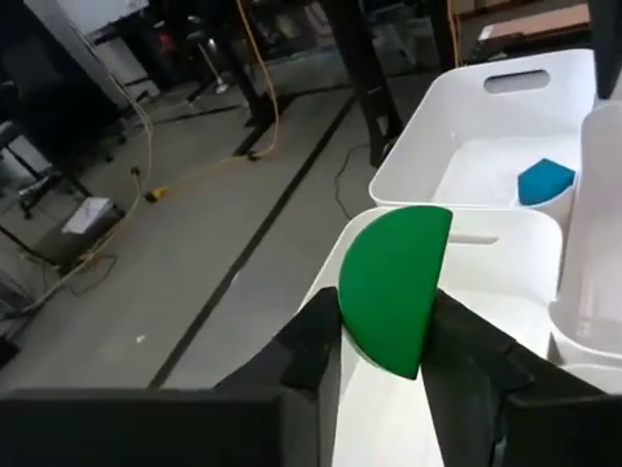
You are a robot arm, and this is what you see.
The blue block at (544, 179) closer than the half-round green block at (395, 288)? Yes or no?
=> no
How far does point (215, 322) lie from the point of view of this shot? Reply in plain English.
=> Relative to the camera, point (215, 322) sits at a depth of 1.78 m.
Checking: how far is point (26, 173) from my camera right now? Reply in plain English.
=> Measured from the camera, point (26, 173) is 4.10 m away.
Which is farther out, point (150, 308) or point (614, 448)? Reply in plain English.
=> Measured from the camera, the farther of point (150, 308) and point (614, 448) is point (150, 308).
